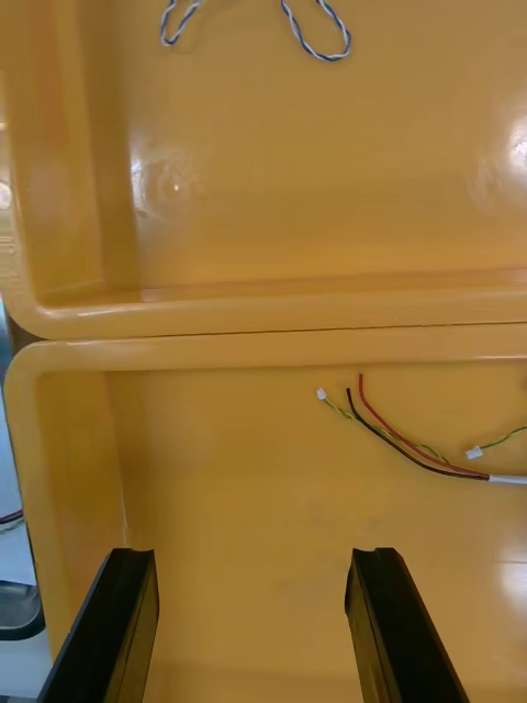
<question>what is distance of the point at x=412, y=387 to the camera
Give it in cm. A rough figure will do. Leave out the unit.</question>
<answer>25</answer>
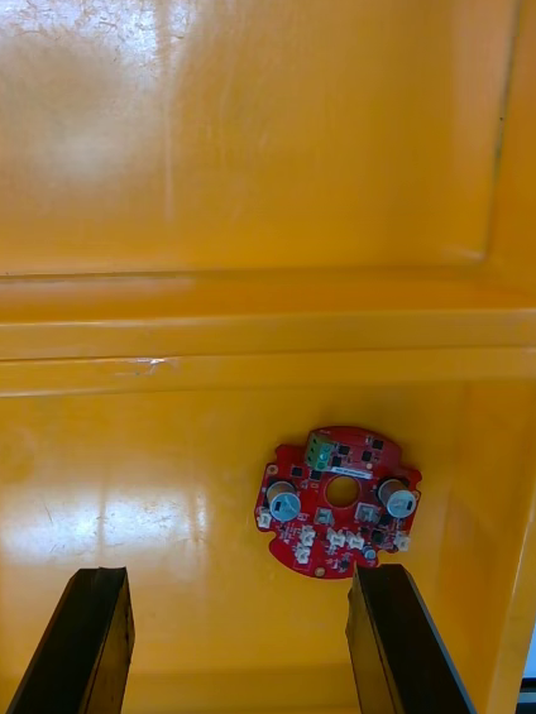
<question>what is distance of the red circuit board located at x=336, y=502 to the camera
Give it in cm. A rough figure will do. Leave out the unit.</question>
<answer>28</answer>
